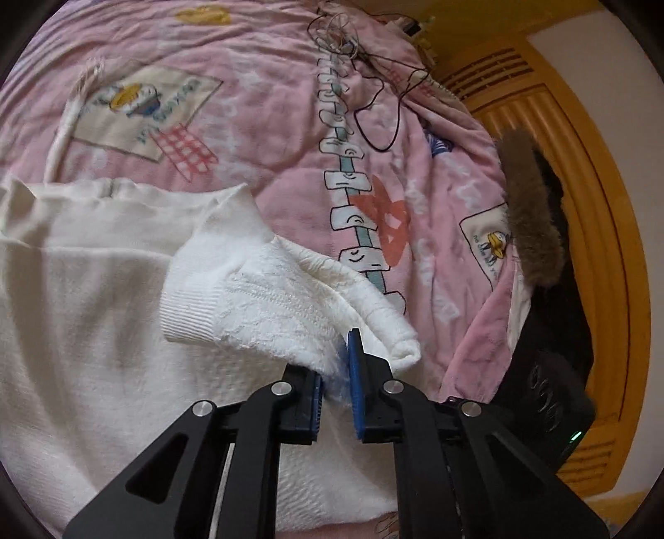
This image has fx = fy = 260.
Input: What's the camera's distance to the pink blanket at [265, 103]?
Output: approx. 299 millimeters
